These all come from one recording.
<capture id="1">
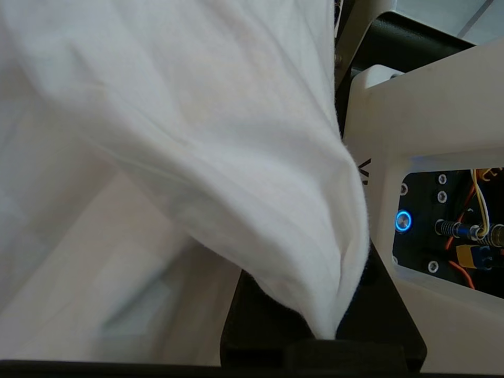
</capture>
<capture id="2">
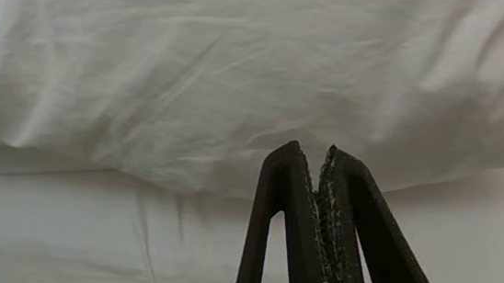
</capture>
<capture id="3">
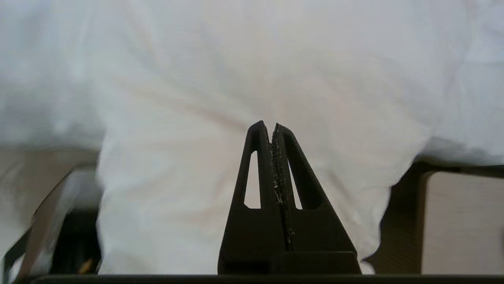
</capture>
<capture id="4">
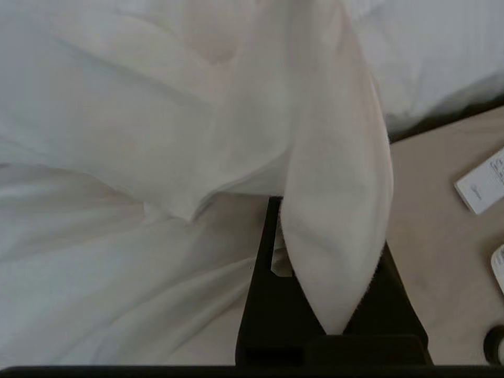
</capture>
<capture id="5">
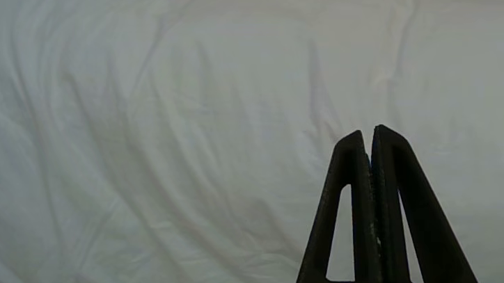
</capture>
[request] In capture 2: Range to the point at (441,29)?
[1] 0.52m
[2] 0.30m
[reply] 2
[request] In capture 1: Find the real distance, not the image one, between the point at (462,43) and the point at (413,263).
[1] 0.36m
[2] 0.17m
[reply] 2
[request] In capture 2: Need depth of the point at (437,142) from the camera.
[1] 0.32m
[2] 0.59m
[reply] 1
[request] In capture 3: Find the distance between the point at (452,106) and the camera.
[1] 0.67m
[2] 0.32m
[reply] 2
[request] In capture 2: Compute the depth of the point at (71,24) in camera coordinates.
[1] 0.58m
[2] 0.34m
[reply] 2
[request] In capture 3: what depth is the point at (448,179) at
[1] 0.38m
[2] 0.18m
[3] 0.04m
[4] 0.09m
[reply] 1
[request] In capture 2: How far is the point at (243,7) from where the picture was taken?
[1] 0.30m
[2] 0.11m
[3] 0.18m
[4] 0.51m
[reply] 1
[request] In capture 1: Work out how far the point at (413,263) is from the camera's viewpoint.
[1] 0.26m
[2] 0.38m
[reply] 1
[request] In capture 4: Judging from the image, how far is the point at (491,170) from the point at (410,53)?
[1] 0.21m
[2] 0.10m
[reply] 1
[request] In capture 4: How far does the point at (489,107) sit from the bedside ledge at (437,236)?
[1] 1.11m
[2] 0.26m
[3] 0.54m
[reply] 2
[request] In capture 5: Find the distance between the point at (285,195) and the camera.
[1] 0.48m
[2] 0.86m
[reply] 1
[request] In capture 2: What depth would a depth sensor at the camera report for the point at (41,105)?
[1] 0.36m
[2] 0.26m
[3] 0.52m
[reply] 1
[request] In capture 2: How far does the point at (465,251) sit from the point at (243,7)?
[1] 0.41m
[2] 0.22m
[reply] 2
